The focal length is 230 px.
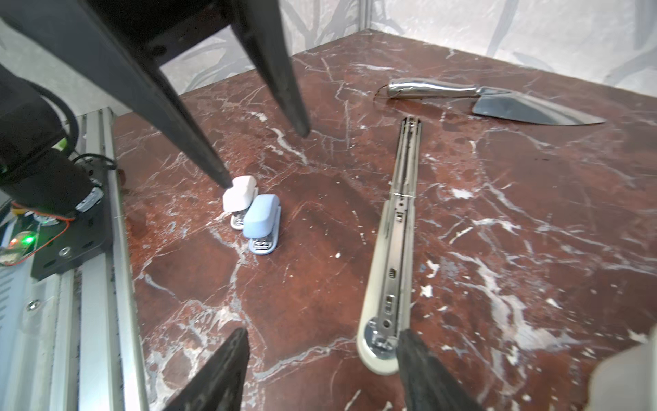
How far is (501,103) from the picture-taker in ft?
1.119

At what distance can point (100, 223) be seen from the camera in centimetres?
27.1

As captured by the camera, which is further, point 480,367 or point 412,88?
point 412,88

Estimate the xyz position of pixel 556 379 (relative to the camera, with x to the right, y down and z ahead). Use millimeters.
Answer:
(159, 108, 155)

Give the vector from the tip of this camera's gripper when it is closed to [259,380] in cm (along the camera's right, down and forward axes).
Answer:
(-4.3, 6.8, 7.6)

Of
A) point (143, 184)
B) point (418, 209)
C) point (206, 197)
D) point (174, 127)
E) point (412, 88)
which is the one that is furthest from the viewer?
point (412, 88)

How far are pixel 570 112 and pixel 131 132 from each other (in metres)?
0.710

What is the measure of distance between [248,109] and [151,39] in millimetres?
354

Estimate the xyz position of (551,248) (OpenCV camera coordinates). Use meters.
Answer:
(0.214, 0.035, 0.213)

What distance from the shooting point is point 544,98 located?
0.370 m

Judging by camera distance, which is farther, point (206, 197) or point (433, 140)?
point (433, 140)

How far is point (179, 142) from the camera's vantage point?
0.293ft

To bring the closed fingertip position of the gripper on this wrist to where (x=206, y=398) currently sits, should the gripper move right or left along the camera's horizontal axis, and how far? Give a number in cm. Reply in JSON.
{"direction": "left", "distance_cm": 2.9}

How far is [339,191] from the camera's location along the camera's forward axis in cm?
28.3

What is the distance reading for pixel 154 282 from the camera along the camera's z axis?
0.753 feet

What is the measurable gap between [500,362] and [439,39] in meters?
0.680

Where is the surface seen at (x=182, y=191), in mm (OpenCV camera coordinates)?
(-185, -20, 312)

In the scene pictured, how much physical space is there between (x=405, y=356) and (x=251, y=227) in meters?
0.166

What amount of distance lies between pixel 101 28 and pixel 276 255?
7.59 inches

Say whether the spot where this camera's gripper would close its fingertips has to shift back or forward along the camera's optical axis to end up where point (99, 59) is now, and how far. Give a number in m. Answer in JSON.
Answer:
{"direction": "back", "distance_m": 0.022}

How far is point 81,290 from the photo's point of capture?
0.765 ft

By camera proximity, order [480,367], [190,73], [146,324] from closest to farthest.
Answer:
[480,367] → [146,324] → [190,73]

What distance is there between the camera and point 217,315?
0.203m

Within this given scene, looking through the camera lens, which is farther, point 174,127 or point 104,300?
point 104,300

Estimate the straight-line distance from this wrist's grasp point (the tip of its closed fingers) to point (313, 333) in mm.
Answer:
103

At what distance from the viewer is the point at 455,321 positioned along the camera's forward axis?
183mm

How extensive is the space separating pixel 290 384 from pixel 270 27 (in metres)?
0.200
